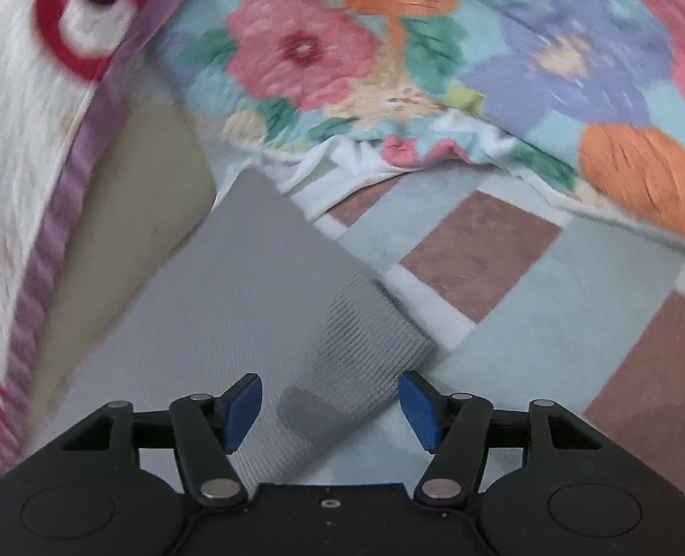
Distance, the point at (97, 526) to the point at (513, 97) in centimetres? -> 23.8
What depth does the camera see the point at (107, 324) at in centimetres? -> 45.0
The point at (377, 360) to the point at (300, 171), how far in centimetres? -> 22.5
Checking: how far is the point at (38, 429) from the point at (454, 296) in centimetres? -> 67.5
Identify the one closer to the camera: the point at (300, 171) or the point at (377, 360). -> point at (377, 360)
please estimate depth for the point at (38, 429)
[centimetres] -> 44.0
